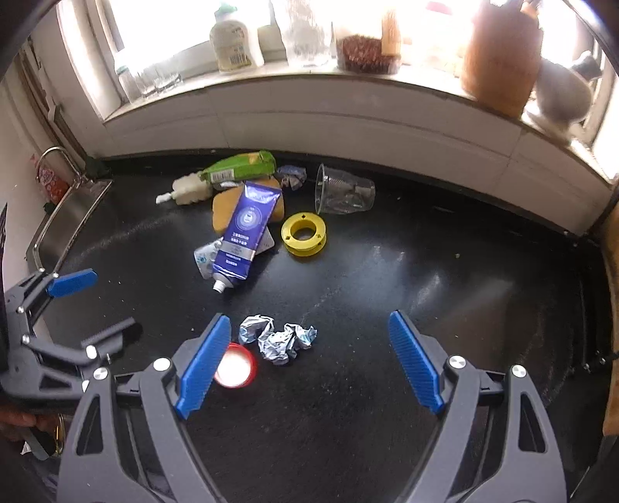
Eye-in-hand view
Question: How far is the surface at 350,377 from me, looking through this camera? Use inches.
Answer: Approximately 8.6 inches.

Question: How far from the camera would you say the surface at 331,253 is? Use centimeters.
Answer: Approximately 29.5 centimeters.

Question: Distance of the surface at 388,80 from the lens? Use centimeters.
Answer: Approximately 20.1 centimeters.

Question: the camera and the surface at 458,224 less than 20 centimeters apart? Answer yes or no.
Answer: No.

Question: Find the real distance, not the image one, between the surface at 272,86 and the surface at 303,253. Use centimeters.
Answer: Approximately 22.8 centimeters.

